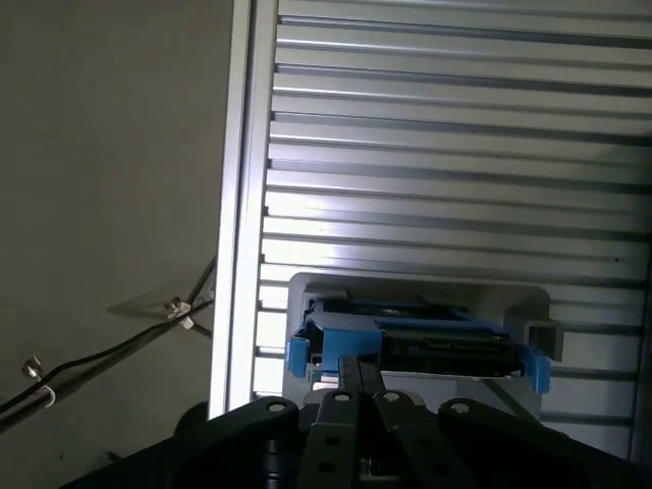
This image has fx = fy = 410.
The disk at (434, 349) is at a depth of 0.186 m.
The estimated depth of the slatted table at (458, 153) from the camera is 0.332 m.
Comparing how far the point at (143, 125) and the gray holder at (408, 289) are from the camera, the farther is the point at (143, 125).
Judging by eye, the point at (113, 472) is 0.084 m from the camera.
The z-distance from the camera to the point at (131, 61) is 1.137 m.
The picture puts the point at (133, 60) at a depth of 1.137 m.
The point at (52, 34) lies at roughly 1.141 m from the camera.
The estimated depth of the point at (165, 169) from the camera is 1.144 m.
